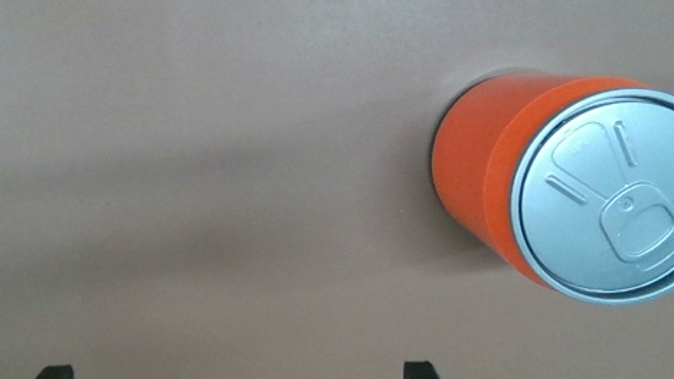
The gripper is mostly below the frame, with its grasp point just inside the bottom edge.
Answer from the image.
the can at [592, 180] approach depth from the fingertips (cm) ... 24.7
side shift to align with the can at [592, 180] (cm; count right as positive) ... +24.6
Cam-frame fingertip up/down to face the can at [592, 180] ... up
